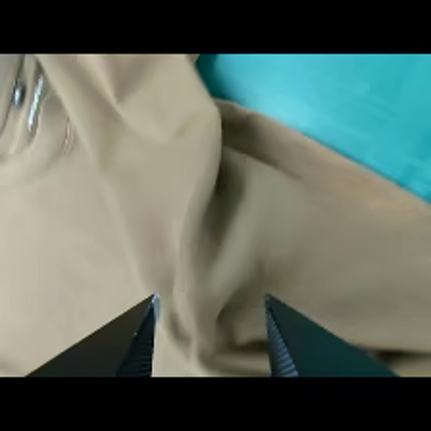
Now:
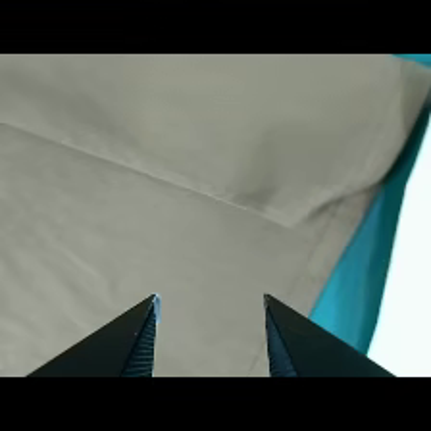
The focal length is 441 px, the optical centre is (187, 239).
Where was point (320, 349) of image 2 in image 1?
on the gripper
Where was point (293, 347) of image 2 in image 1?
on the gripper
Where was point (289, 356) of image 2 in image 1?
on the gripper
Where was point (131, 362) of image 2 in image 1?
on the gripper
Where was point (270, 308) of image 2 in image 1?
on the gripper
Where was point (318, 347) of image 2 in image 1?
on the gripper
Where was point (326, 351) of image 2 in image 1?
on the gripper
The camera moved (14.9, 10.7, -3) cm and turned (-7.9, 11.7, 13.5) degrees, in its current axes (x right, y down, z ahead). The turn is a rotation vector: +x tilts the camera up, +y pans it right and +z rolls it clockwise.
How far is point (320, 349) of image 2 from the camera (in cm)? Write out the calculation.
In image 1: it moves with the camera, so can't triangulate
Depth ≈ 11.7 cm
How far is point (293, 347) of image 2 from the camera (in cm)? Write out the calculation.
In image 1: it moves with the camera, so can't triangulate
Depth ≈ 12.5 cm
